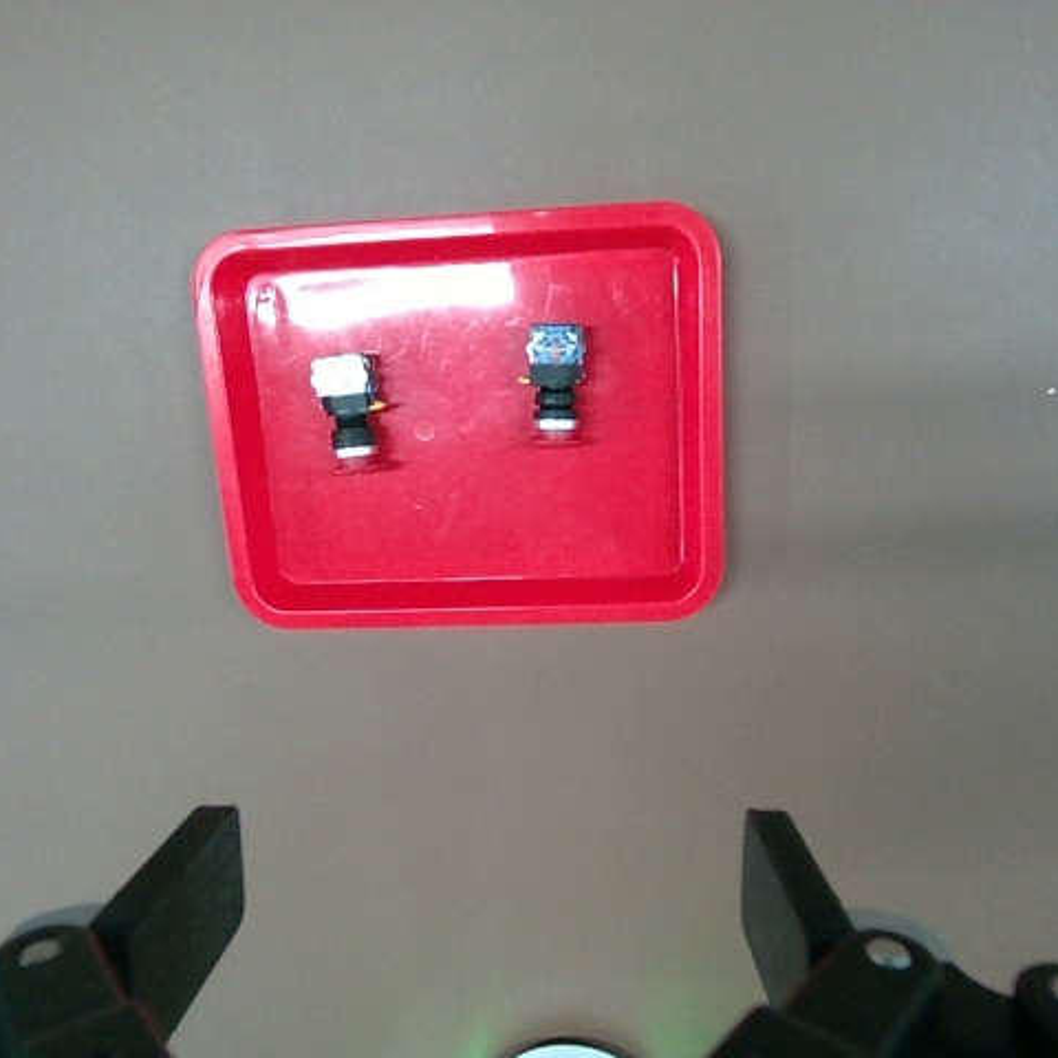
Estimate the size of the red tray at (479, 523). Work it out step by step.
Physical size ≈ 33.2 cm
Opposite edges: (212, 431), (718, 408)
Size in pixels = √((718 − 212)² + (431 − 408)²) = 507 px
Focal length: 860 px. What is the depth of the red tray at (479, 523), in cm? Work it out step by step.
Depth = focal length × physical size / size in pixels = 860 × 33.2 / 507 = 56.3 cm
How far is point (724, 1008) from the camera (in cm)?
68.0
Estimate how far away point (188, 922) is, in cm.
12.9
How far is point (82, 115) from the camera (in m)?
0.551
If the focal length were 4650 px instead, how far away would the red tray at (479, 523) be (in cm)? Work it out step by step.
Depth = focal length × physical size / size in pixels = 4650 × 33.2 / 507 = 304.5 cm
